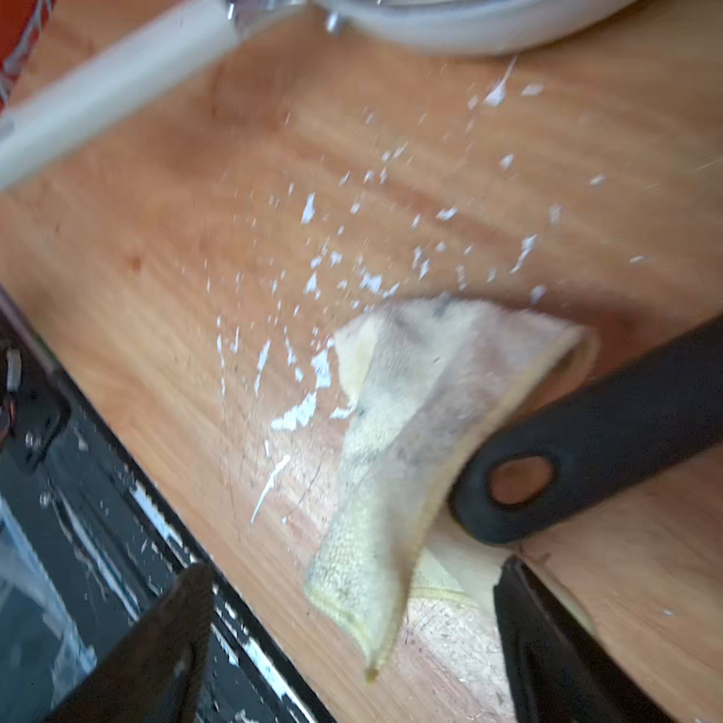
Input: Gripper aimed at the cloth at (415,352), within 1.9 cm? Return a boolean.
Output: False
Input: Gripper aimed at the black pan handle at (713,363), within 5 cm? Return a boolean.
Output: False
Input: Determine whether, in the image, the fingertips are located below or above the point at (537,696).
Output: In the image, the fingertips are above the point at (537,696).
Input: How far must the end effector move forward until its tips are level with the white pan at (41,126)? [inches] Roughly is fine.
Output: 8 in.
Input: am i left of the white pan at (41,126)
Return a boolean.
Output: False
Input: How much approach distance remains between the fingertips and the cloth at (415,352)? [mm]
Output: Roughly 129 mm ahead of the tips.
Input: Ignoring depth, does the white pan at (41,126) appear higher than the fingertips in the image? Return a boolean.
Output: True.
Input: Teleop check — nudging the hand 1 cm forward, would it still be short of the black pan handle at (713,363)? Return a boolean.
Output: True
